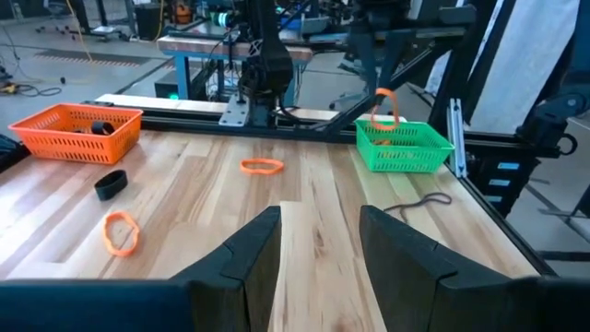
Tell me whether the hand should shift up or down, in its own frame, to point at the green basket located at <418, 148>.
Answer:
Down
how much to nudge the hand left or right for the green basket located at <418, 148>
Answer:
Right 19.5 cm
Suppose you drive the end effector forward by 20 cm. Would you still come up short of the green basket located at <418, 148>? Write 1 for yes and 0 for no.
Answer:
1
